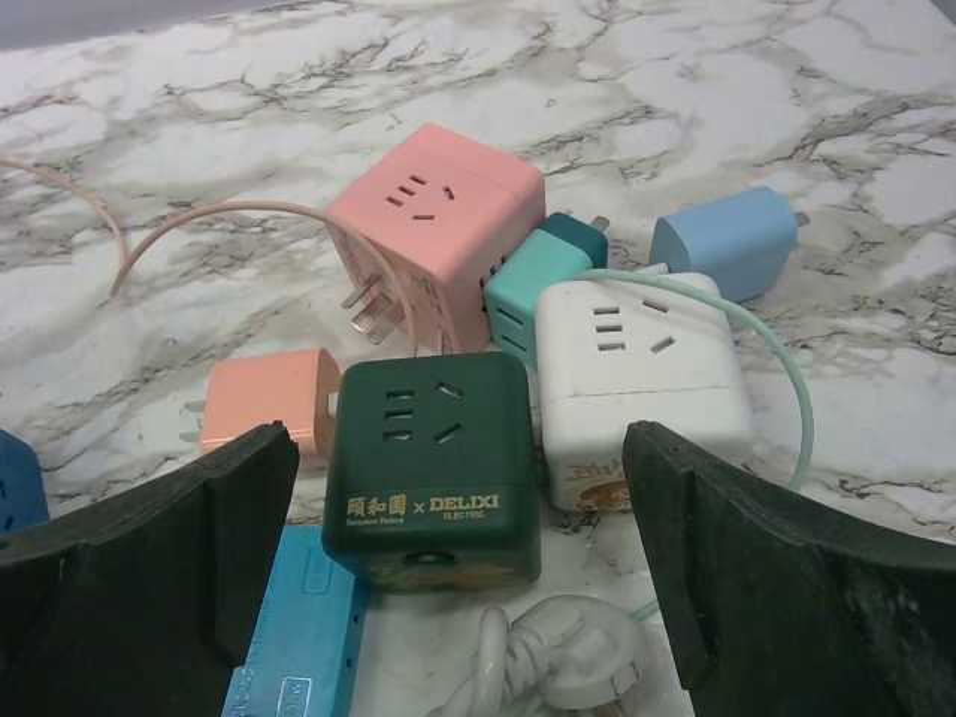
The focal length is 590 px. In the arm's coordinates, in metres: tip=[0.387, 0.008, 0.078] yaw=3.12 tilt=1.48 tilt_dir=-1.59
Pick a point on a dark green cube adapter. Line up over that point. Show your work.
Dark green cube adapter: pixel (433, 463)
Going straight down, the gripper lands at: (462, 451)
Error right in the picture: about -0.007 m
Error up in the picture: about -0.002 m
Picture right, in the arm's axes = (cos(yaw), sin(yaw)) = (cos(3.12), sin(3.12)) = (-1.000, 0.022)
Picture up, in the arm's axes = (-sin(yaw), cos(yaw)) = (-0.022, -1.000)
Move = error right * picture right + error up * picture up = -0.007 * (-1.000, 0.022) + (-0.002) * (-0.022, -1.000) = (0.007, 0.002) m
Goal = tip + move = (0.387, 0.008) + (0.007, 0.002) = (0.394, 0.010) m
Distance to move = sqrt(0.007^2 + 0.002^2) = 0.007 m
Lined up before moving (within 0.02 m)? 0.007 < 0.02, so yes
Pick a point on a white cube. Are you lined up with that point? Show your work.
White cube: pixel (643, 366)
Going straight down, the gripper lands at: (462, 451)
Error right in the picture: about 0.051 m
Error up in the picture: about 0.024 m
Picture right, in the arm's axes = (cos(yaw), sin(yaw)) = (cos(3.12), sin(3.12)) = (-1.000, 0.022)
Picture up, in the arm's axes = (-sin(yaw), cos(yaw)) = (-0.022, -1.000)
Move = error right * picture right + error up * picture up = 0.051 * (-1.000, 0.022) + 0.024 * (-0.022, -1.000) = (-0.052, -0.023) m
Goal = tip + move = (0.387, 0.008) + (-0.052, -0.023) = (0.335, -0.015) m
Distance to move = sqrt((-0.052)^2 + (-0.023)^2) = 0.057 m
Lined up (within 0.02 m)? 0.057 >= 0.02, so no
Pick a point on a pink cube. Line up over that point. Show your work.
Pink cube: pixel (441, 224)
Going straight down, the gripper lands at: (462, 451)
Error right in the picture: about -0.007 m
Error up in the picture: about 0.082 m
Picture right, in the arm's axes = (cos(yaw), sin(yaw)) = (cos(3.12), sin(3.12)) = (-1.000, 0.022)
Picture up, in the arm's axes = (-sin(yaw), cos(yaw)) = (-0.022, -1.000)
Move = error right * picture right + error up * picture up = -0.007 * (-1.000, 0.022) + 0.082 * (-0.022, -1.000) = (0.005, -0.082) m
Goal = tip + move = (0.387, 0.008) + (0.005, -0.082) = (0.392, -0.074) m
Distance to move = sqrt(0.005^2 + (-0.082)^2) = 0.082 m
Lined up before moving (within 0.02 m)? 0.082 >= 0.02, so no
